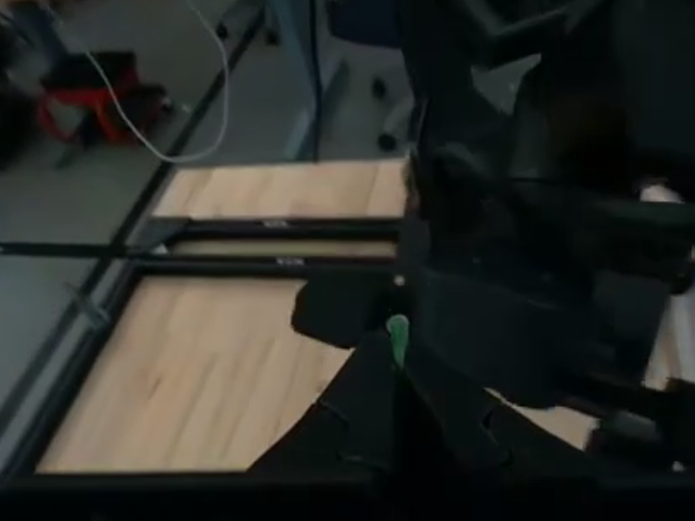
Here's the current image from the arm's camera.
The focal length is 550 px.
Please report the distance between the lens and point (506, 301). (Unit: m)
around 0.154 m
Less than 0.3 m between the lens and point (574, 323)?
yes
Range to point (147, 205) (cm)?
around 224.2 cm
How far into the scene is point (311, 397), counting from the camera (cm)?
around 48.1 cm
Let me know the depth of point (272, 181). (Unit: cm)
around 69.1 cm
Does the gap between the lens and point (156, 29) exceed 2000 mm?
yes
